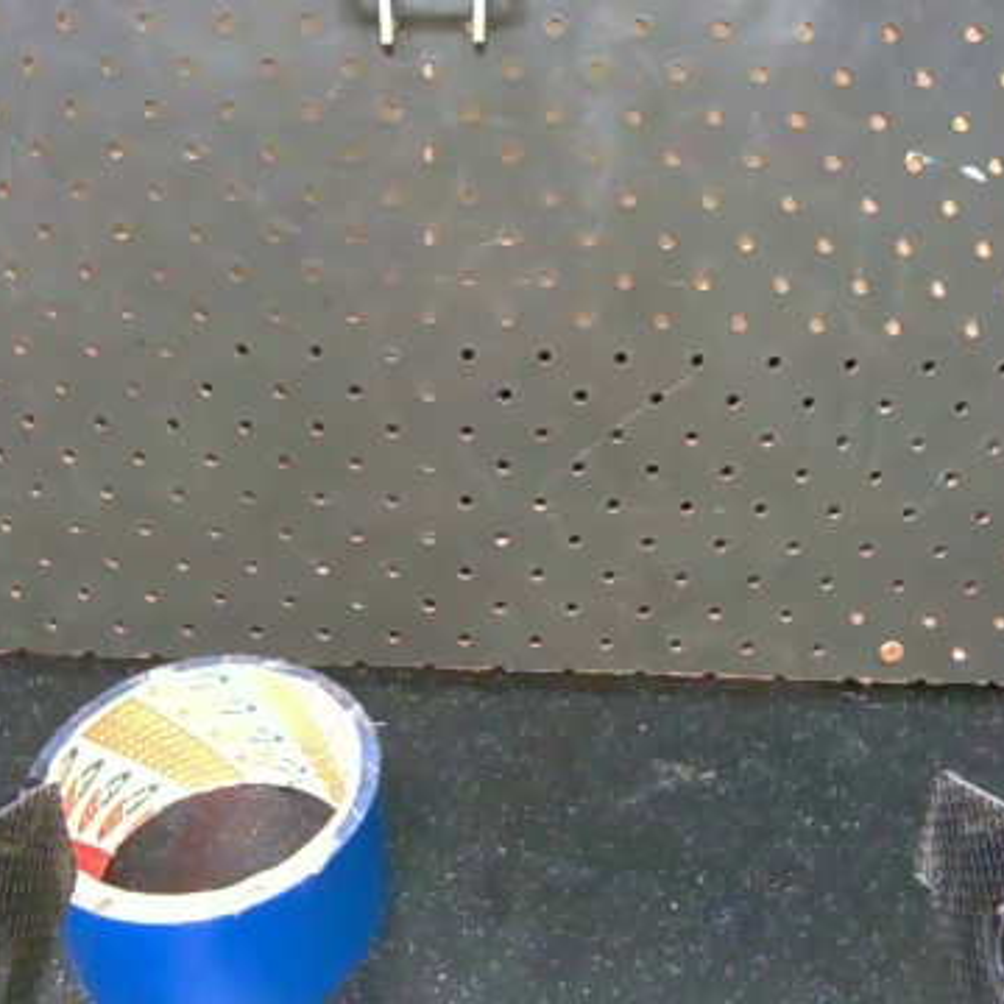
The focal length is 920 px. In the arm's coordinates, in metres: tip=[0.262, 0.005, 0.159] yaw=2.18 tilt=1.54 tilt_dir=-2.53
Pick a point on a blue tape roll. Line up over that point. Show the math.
Blue tape roll: pixel (263, 944)
Going straight down, the gripper lands: below the image
Gap right in the image ≈ -0.053 m
Gap up in the image ≈ 0.055 m
Image right, in the arm's axes = (cos(yaw), sin(yaw)) = (cos(2.18), sin(2.18)) = (-0.572, 0.820)
Image up, in the arm's axes = (-sin(yaw), cos(yaw)) = (-0.820, -0.572)
Move = gap right * image right + gap up * image up = -0.053 * (-0.572, 0.820) + 0.055 * (-0.820, -0.572) = (-0.015, -0.075) m
New position = tip + move = (0.262, 0.005) + (-0.015, -0.075) = (0.247, -0.070) m
Length of the move = sqrt((-0.015)^2 + (-0.075)^2) = 0.076 m
Lined up already (within 0.02 m)? 0.076 >= 0.02, so no
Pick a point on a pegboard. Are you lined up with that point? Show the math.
Pegboard: pixel (746, 338)
Going straight down, the gripper lands: below the image
Gap right in the image ≈ 0.076 m
Gap up in the image ≈ 0.216 m
Image right, in the arm's axes = (cos(yaw), sin(yaw)) = (cos(2.18), sin(2.18)) = (-0.572, 0.820)
Image up, in the arm's axes = (-sin(yaw), cos(yaw)) = (-0.820, -0.572)
Move = gap right * image right + gap up * image up = 0.076 * (-0.572, 0.820) + 0.216 * (-0.820, -0.572) = (-0.221, -0.061) m
New position = tip + move = (0.262, 0.005) + (-0.221, -0.061) = (0.041, -0.056) m
Length of the move = sqrt((-0.221)^2 + (-0.061)^2) = 0.229 m
Lined up (within 0.02 m)? 0.229 >= 0.02, so no
